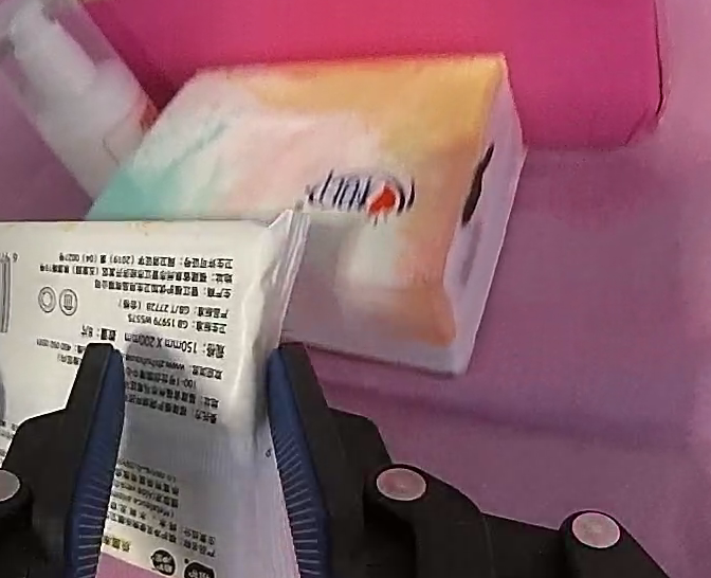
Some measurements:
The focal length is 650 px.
The pastel tissue pack at (342,193) lies at roughly 170 mm from the camera.
Point (655,179) lies at roughly 202 mm from the camera.
The pink box at (405,2) lies at roughly 185 mm from the camera.
The white pump bottle at (67,76) lies at roughly 209 mm from the camera.
